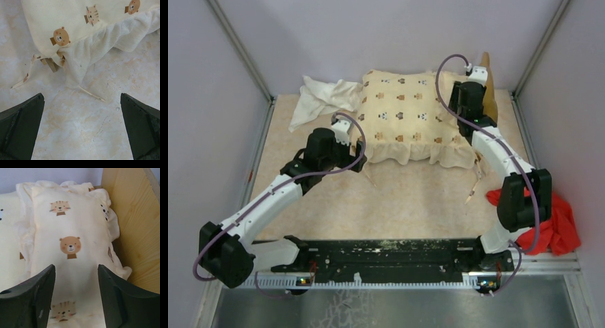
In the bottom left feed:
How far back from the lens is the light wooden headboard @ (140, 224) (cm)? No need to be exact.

Depth: 17 cm.

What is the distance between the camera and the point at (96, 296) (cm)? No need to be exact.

Roughly 15 cm from the viewpoint.

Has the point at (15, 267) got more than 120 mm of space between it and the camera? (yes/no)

Yes.

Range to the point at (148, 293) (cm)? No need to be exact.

Roughly 7 cm from the viewpoint.

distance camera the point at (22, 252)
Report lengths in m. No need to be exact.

Approximately 0.19 m.

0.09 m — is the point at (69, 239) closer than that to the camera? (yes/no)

No.

